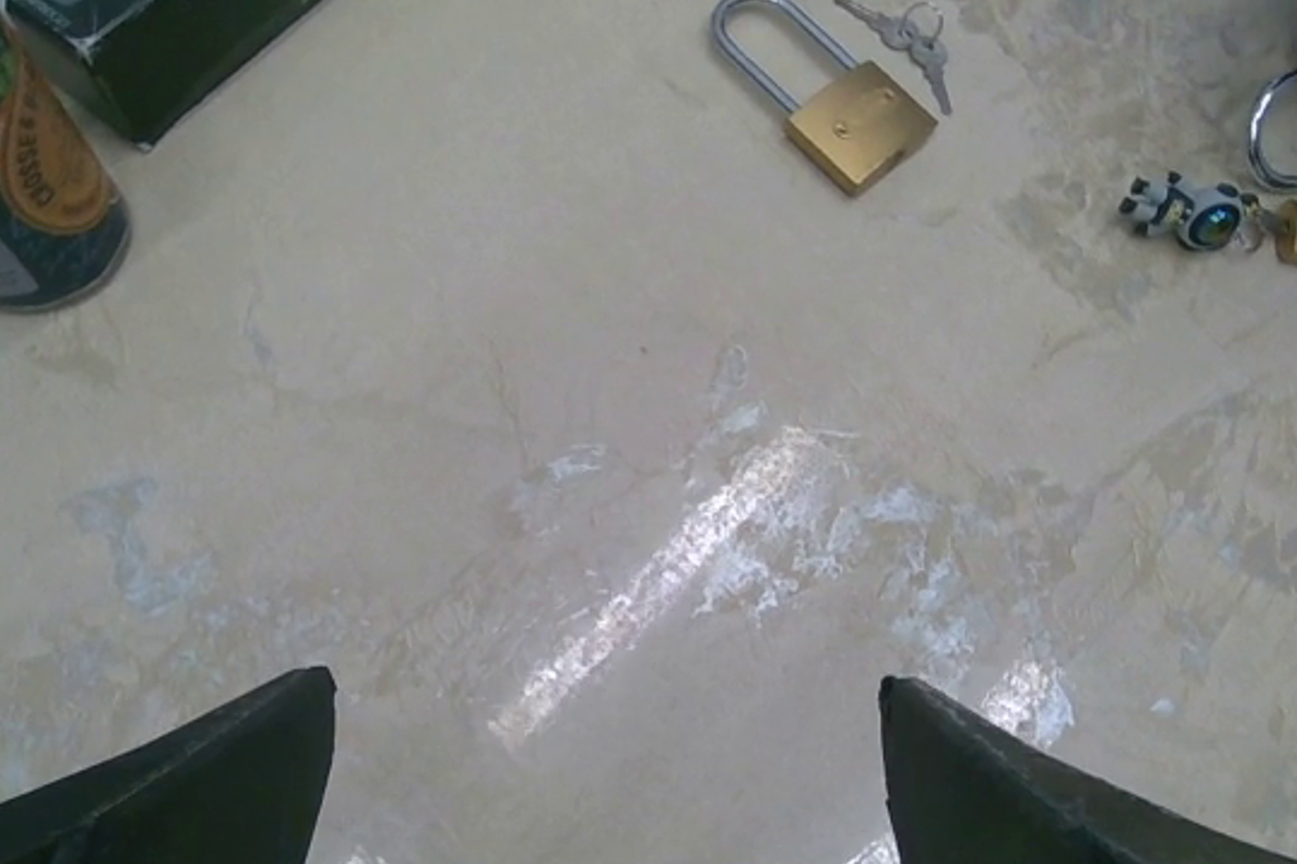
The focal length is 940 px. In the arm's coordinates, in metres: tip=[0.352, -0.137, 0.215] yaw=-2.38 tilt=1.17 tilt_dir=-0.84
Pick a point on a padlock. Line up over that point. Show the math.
Padlock: pixel (862, 126)
Spot straight below the gripper: (587, 788)
Offset right in the image ≈ 0.117 m
Offset up in the image ≈ 0.286 m
Image right, in the arm's axes = (cos(yaw), sin(yaw)) = (cos(-2.38), sin(-2.38)) = (-0.724, -0.690)
Image up, in the arm's axes = (-sin(yaw), cos(yaw)) = (0.690, -0.724)
Move = offset right × image right + offset up × image up = 0.117 × (-0.724, -0.690) + 0.286 × (0.690, -0.724) = (0.113, -0.288) m
Goal = tip + move = (0.352, -0.137) + (0.113, -0.288) = (0.465, -0.425) m
Length of the move = √(0.113² + (-0.288)²) = 0.309 m
Lined up before the move (within 0.02 m)? 0.309 ≥ 0.02, so no
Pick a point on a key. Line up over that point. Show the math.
Key: pixel (893, 30)
Spot straight below the gripper: (587, 788)
Offset right in the image ≈ 0.142 m
Offset up in the image ≈ 0.358 m
Image right, in the arm's axes = (cos(yaw), sin(yaw)) = (cos(-2.38), sin(-2.38)) = (-0.724, -0.690)
Image up, in the arm's axes = (-sin(yaw), cos(yaw)) = (0.690, -0.724)
Move = offset right × image right + offset up × image up = 0.142 × (-0.724, -0.690) + 0.358 × (0.690, -0.724) = (0.144, -0.357) m
Goal = tip + move = (0.352, -0.137) + (0.144, -0.357) = (0.496, -0.494) m
Length of the move = √(0.144² + (-0.357)²) = 0.385 m
Lined up before the move (within 0.02 m)? 0.385 ≥ 0.02, so no
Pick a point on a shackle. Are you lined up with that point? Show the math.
Shackle: pixel (732, 3)
Spot straight below the gripper: (587, 788)
Offset right in the image ≈ 0.061 m
Offset up in the image ≈ 0.359 m
Image right, in the arm's axes = (cos(yaw), sin(yaw)) = (cos(-2.38), sin(-2.38)) = (-0.724, -0.690)
Image up, in the arm's axes = (-sin(yaw), cos(yaw)) = (0.690, -0.724)
Move = offset right × image right + offset up × image up = 0.061 × (-0.724, -0.690) + 0.359 × (0.690, -0.724) = (0.204, -0.302) m
Goal = tip + move = (0.352, -0.137) + (0.204, -0.302) = (0.556, -0.439) m
Length of the move = √(0.204² + (-0.302)²) = 0.364 m
Lined up (within 0.02 m)? 0.364 ≥ 0.02, so no
